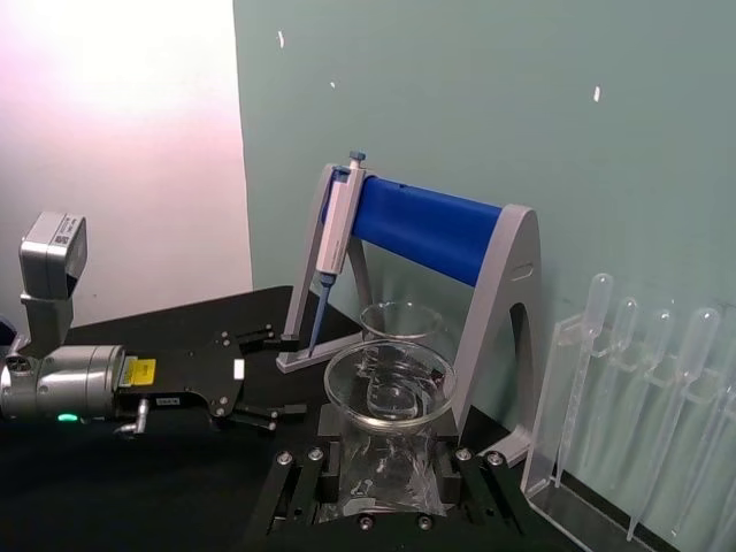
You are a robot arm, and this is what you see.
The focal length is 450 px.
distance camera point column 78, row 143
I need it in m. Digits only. 0.885
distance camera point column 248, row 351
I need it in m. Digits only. 0.420
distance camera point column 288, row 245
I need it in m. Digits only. 0.941
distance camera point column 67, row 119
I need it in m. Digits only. 0.862
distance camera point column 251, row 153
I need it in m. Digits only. 1.016
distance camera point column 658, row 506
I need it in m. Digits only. 0.387
